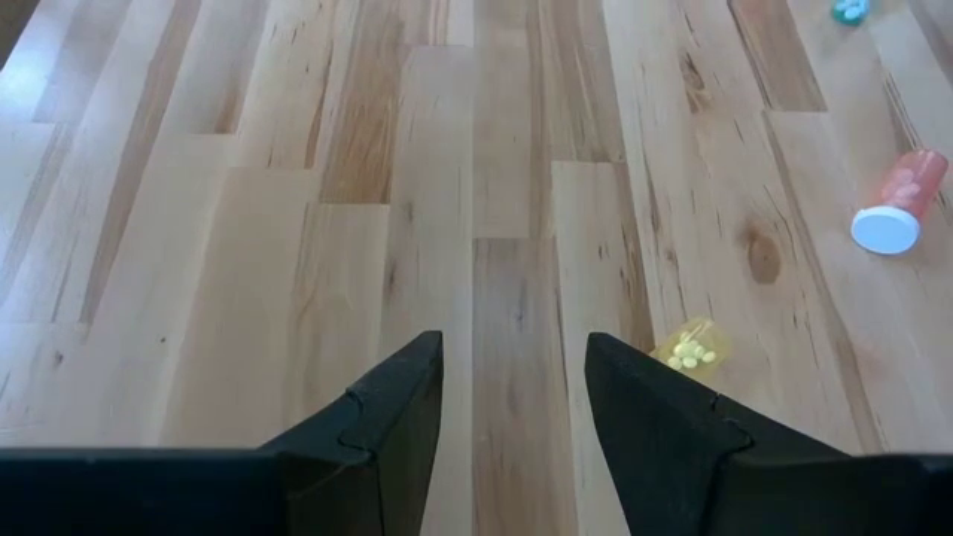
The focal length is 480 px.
how much left or right till im lined up with the white cap
Measure in metres. Digits only. Positive means right.
Answer: 0.197
The white cap: still ahead of the fingertips after they advance 0.4 meters in the direction they face?
Answer: nope
